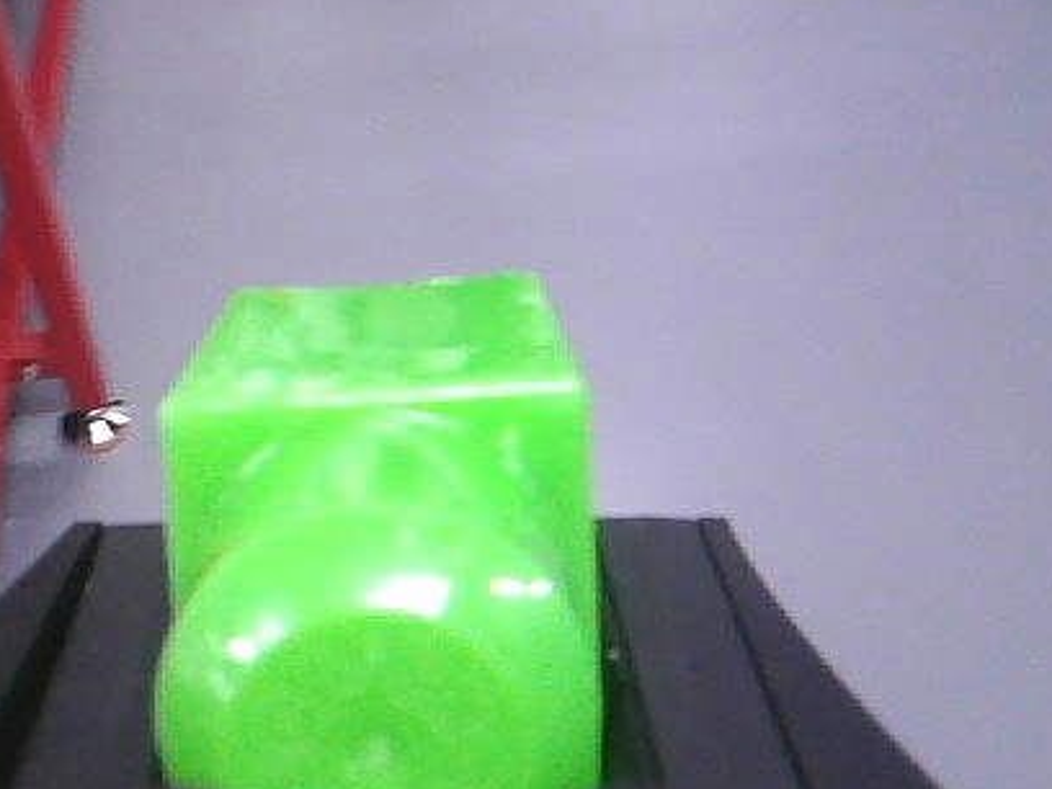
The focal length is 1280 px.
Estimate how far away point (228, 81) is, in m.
2.040
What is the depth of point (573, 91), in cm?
196.9
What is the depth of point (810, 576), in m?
1.334
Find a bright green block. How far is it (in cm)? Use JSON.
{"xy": [375, 455], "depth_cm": 9.5}
